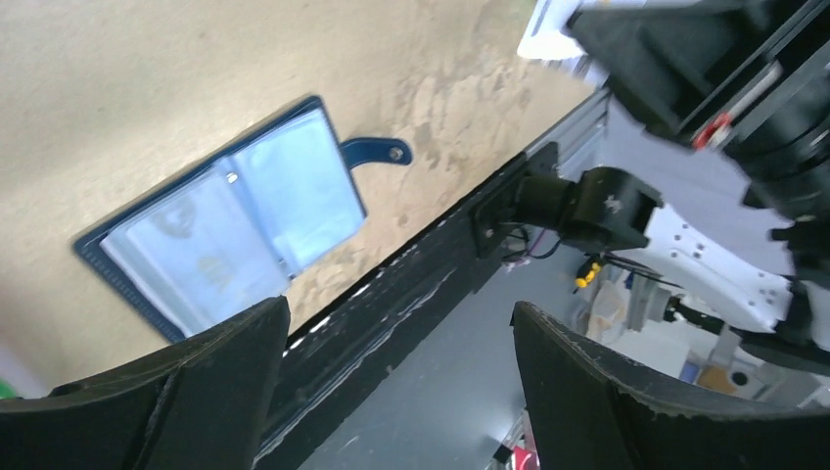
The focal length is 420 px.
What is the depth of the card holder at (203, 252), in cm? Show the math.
Actual span ~ 18.7 cm
Opposite edges: (125, 298), (388, 139)
Apparent span = sqrt((388 - 125)**2 + (298 - 139)**2) = 307 px
Depth = focal length * actual span / apparent span = 420 * 18.7 / 307 = 25.6 cm
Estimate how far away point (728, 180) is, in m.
0.626
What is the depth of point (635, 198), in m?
0.425
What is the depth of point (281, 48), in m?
0.250
